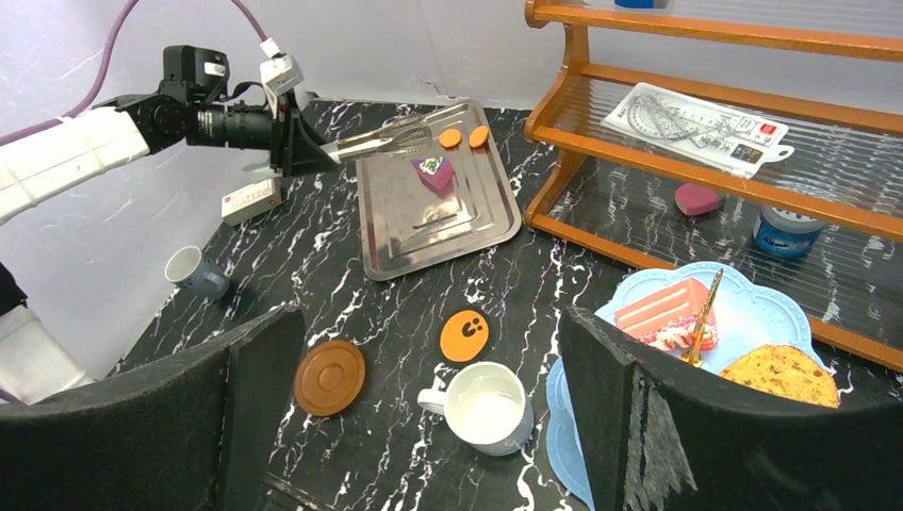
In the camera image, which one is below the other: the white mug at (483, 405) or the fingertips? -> The white mug at (483, 405)
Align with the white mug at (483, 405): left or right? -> Right
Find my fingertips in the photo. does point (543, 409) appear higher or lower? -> Lower
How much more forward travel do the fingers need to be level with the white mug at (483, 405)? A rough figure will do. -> About 13 centimeters
